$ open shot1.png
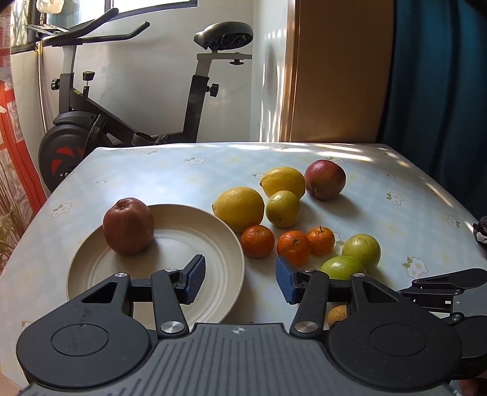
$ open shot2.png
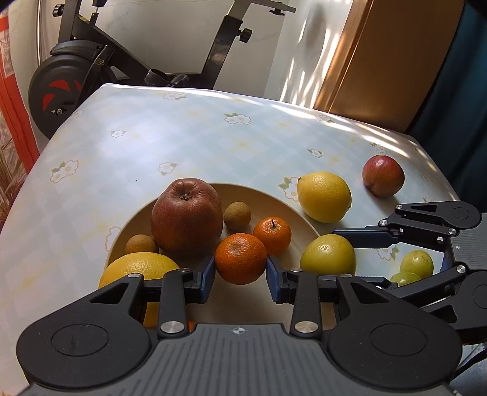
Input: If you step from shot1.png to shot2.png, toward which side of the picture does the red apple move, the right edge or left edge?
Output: right edge
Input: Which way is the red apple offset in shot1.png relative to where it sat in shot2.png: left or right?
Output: left
